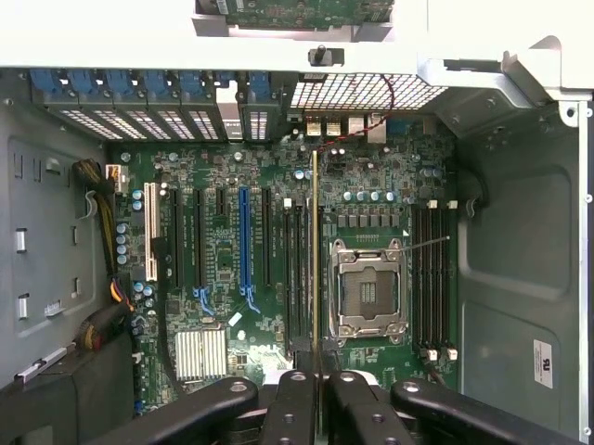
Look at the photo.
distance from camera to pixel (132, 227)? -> 327 millimetres
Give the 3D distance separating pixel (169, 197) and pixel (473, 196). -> 277 millimetres
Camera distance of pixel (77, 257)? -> 273 millimetres
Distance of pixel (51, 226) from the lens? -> 238 millimetres
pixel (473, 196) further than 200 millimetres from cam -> Yes
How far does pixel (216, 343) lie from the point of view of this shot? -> 331 millimetres
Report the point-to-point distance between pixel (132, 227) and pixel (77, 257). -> 61 millimetres
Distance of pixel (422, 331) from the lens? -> 354 millimetres
